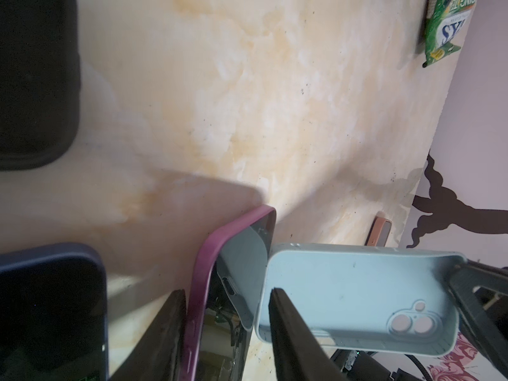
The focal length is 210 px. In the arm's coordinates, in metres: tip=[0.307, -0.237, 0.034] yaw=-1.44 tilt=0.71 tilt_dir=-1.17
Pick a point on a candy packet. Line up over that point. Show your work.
Candy packet: at (449, 13)
Spot straight below the gripper: (195, 274)
Gap right in the picture: about 0.333 m
Gap up in the picture: about 0.180 m
Picture right, in the arm's axes = (cos(yaw), sin(yaw)) = (cos(-1.44), sin(-1.44)) = (0.130, -0.991)
Picture up, in the arm's axes = (-sin(yaw), cos(yaw)) = (0.991, 0.130)
Move = gap right * picture right + gap up * picture up = 0.333 * (0.130, -0.991) + 0.180 * (0.991, 0.130) = (0.222, -0.307) m
Goal = tip + move = (0.307, -0.237) + (0.222, -0.307) = (0.529, -0.544) m
Length of the move = sqrt(0.222^2 + (-0.307)^2) = 0.379 m
Lined up before moving (within 0.02 m)? 0.379 >= 0.02, so no
